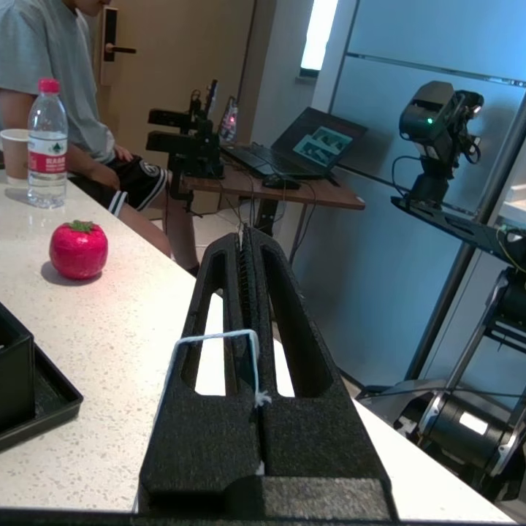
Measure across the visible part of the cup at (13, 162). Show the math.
Actual size ≈ 10.1 cm
Edges: (13, 128), (13, 183)
Size in pixels = 183 − 128 = 55 px
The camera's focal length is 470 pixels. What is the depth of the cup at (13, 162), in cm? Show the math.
Distance from the camera = focal length × actual size ÷ size in pixels = 470 × 10.1 ÷ 55 = 86.3 cm
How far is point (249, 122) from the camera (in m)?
3.144
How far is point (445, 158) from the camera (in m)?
1.103
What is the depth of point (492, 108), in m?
1.259
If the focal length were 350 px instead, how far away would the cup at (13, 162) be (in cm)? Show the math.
Distance from the camera = focal length × actual size ÷ size in pixels = 350 × 10.1 ÷ 55 = 64.3 cm
